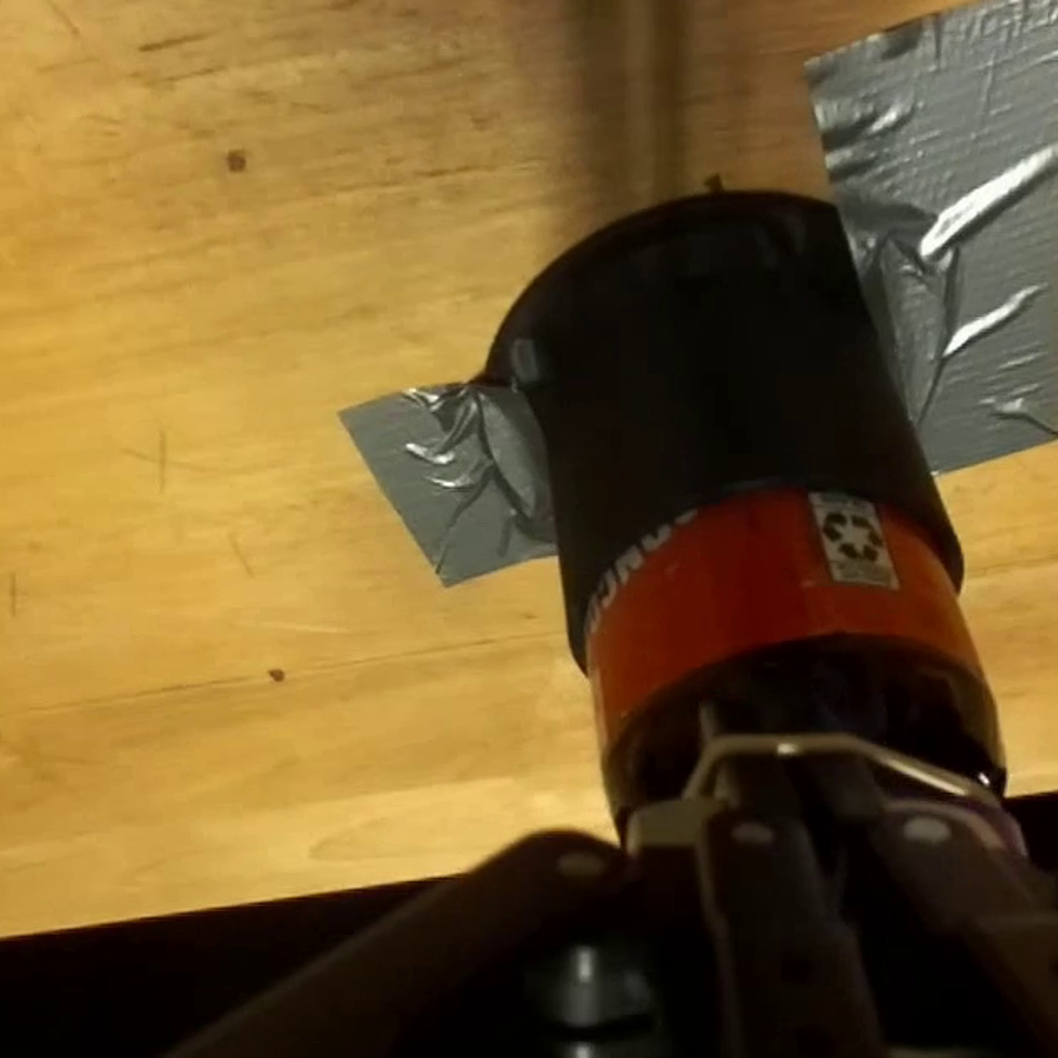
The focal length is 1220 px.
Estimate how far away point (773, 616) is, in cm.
19.5
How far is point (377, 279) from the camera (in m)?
0.26
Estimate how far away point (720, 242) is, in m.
0.24
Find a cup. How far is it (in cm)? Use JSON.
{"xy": [756, 503], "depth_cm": 21.0}
